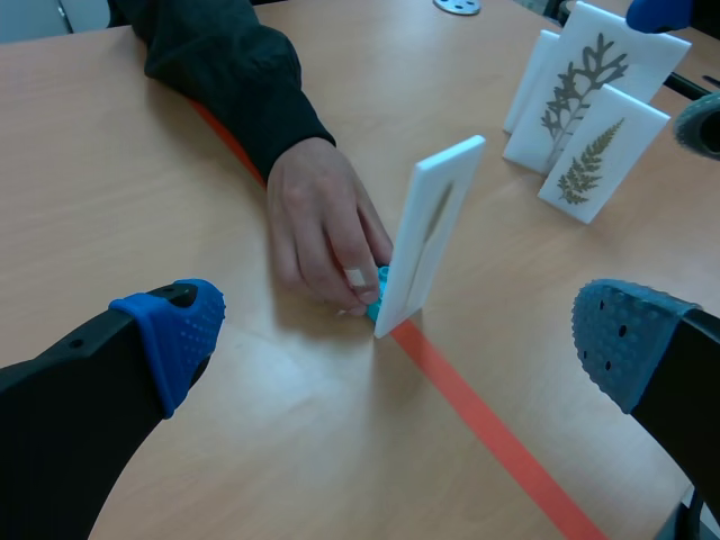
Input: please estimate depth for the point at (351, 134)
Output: About 42.9 cm.
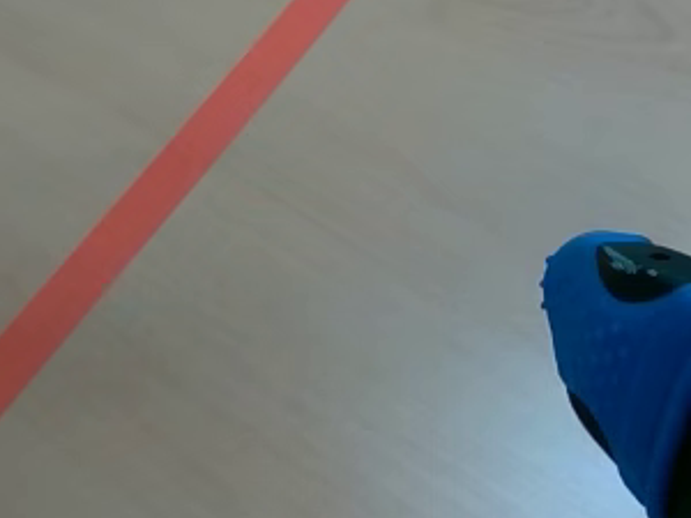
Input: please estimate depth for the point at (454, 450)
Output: About 29.1 cm.
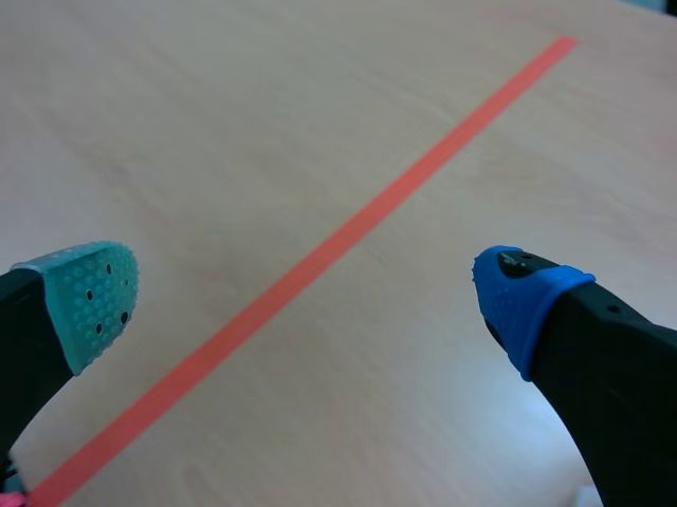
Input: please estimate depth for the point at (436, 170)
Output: About 35.8 cm.
